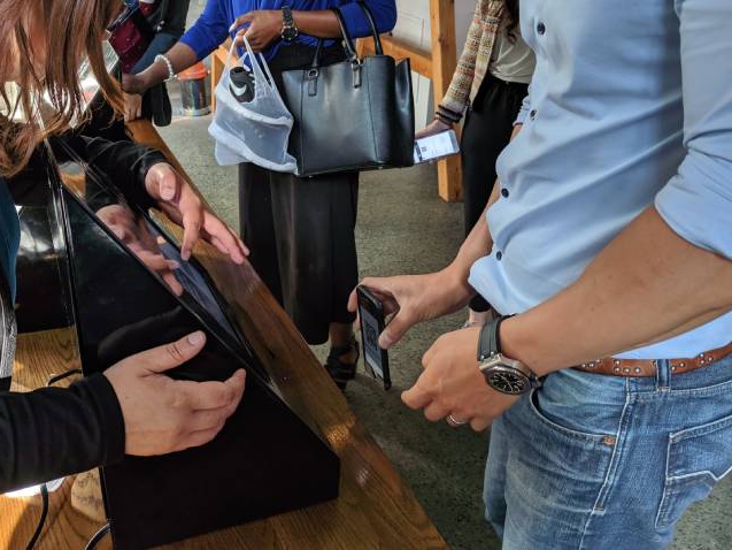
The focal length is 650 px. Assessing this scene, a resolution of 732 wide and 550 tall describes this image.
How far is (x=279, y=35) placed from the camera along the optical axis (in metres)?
1.61

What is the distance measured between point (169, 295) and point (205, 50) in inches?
59.4

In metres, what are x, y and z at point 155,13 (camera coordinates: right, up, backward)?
(-0.71, 0.89, -2.18)

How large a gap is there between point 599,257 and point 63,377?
35.0 inches

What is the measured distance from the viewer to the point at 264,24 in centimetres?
158

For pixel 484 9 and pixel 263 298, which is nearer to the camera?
pixel 263 298

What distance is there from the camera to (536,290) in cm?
71

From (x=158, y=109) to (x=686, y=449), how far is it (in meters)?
2.37

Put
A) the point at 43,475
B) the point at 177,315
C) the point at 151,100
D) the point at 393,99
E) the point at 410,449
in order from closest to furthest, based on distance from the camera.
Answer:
1. the point at 43,475
2. the point at 177,315
3. the point at 393,99
4. the point at 410,449
5. the point at 151,100

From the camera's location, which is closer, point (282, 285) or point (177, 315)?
point (177, 315)

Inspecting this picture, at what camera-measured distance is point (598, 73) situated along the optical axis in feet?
1.88

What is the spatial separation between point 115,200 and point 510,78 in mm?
1549

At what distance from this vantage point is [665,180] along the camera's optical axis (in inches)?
24.0

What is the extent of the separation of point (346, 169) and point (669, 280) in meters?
1.22

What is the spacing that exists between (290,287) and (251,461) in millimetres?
1152

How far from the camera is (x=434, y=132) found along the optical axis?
2166 millimetres

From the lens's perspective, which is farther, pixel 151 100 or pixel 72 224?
pixel 151 100

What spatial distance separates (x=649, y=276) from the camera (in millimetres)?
515

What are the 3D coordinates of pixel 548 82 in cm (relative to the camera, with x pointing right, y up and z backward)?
(18, 19, -65)

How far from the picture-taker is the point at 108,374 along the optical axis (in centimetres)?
64

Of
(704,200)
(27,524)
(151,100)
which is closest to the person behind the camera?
(704,200)

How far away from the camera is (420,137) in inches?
80.0

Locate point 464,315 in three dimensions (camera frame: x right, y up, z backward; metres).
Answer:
(0.39, -0.16, -2.66)
